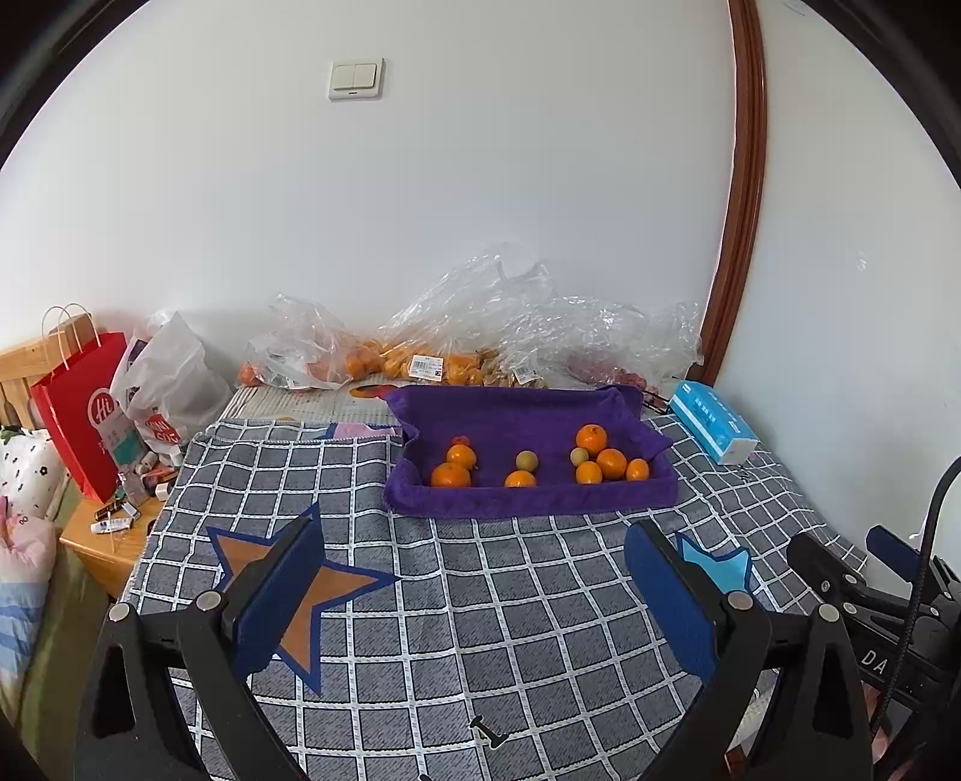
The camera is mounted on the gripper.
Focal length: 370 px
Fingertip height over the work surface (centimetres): 18.6
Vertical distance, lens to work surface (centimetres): 28.6
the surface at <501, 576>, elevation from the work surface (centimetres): 0.0
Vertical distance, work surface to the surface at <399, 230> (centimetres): 22.9
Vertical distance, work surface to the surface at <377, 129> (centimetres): 41.2
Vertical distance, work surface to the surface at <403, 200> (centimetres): 28.2
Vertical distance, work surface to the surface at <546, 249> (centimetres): 21.7
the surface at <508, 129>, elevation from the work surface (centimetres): 43.0
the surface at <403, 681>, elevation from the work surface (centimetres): 0.0
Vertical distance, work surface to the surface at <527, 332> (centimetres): 8.9
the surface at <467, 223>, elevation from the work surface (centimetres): 24.8
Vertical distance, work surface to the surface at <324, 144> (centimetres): 38.8
